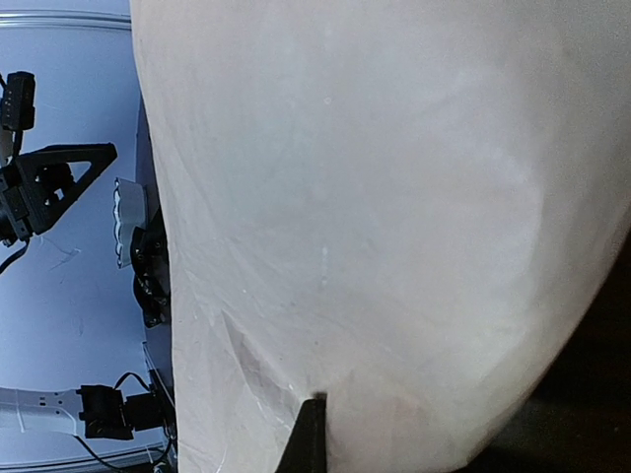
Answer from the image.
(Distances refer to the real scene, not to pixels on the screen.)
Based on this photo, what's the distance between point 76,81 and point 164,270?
Measured point to point, point 76,81 and point 164,270 are 52.9 centimeters apart.

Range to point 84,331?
The camera sees point 84,331 at a depth of 56.9 centimeters.

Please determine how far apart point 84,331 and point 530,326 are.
Point 84,331 and point 530,326 sit about 77.1 centimeters from each other.

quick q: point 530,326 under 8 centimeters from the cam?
Yes.

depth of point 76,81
In this image, the depth of point 76,81 is roughly 53.3 centimeters.

